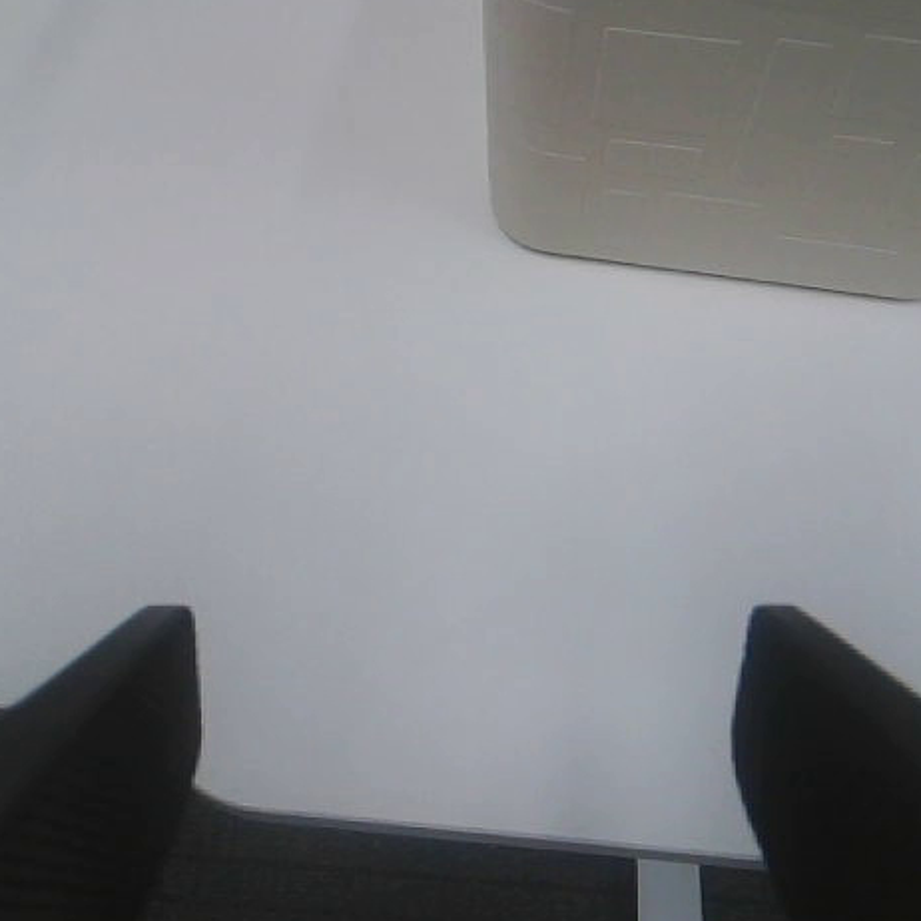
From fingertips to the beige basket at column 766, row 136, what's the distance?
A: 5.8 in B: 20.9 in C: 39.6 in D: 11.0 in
D

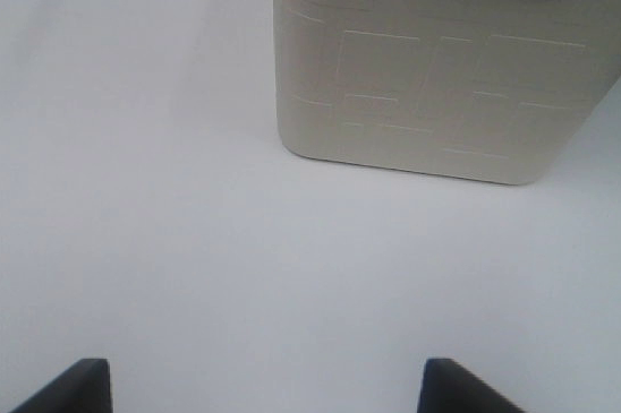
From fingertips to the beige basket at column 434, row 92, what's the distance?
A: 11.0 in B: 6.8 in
A

